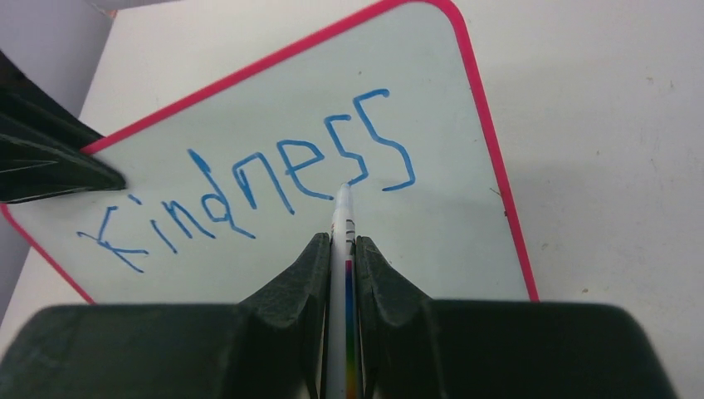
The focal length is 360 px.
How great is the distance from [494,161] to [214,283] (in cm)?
22.0

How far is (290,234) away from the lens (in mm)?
248

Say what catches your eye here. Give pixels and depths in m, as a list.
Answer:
- white marker (342,219): 0.149 m
- board (440,225): 0.229 m

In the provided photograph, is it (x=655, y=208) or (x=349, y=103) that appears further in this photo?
(x=655, y=208)

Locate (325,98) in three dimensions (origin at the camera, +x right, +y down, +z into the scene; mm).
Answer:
(-14, -56, 202)

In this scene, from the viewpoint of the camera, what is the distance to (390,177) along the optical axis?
219 mm

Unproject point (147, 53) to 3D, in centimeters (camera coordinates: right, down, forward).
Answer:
(-34.8, -25.0, 61.5)

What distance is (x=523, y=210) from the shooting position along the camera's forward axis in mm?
330

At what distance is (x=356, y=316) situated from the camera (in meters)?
0.107

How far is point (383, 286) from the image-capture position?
89mm

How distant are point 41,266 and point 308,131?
61.3 centimetres

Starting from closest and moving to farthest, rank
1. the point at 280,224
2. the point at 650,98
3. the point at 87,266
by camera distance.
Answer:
the point at 280,224 → the point at 87,266 → the point at 650,98

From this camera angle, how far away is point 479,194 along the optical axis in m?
0.216

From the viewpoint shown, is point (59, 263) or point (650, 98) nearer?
point (59, 263)

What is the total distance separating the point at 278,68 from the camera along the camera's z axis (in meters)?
0.198

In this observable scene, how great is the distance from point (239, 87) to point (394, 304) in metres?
0.171

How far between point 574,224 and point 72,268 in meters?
0.426

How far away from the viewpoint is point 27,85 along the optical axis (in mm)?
223
